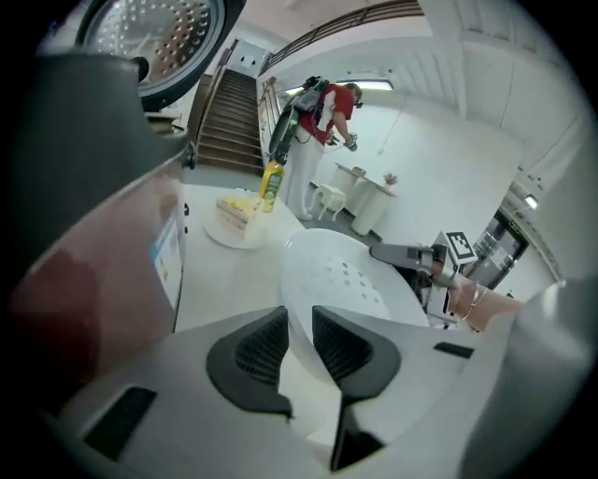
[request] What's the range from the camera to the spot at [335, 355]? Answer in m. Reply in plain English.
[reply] Seen from the camera, the spot at [335, 355] lies at a depth of 0.078 m.
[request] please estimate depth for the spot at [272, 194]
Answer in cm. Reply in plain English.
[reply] Relative to the camera, the spot at [272, 194] sits at a depth of 39.1 cm.
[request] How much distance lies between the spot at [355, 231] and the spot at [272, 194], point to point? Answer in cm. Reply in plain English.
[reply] Taking depth into account, the spot at [355, 231] and the spot at [272, 194] are 198.2 cm apart.
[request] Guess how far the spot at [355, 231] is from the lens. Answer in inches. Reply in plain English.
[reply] Looking through the camera, the spot at [355, 231] is about 83.6 in away.
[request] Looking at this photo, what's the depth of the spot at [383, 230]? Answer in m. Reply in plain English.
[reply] The spot at [383, 230] has a depth from the camera of 2.057 m.
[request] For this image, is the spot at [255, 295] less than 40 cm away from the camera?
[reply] yep
